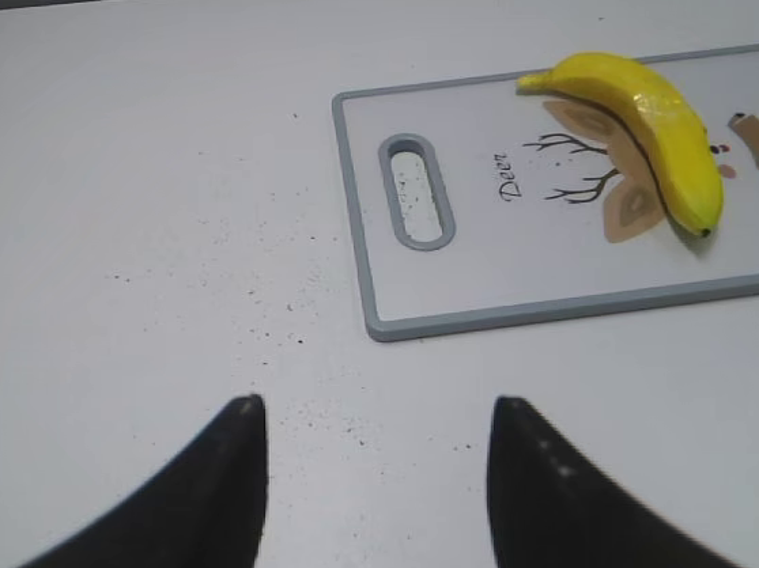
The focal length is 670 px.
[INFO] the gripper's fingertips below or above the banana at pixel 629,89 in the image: below
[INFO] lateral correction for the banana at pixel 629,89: right
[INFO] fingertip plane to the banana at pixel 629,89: 14.9 inches
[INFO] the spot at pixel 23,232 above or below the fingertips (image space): above
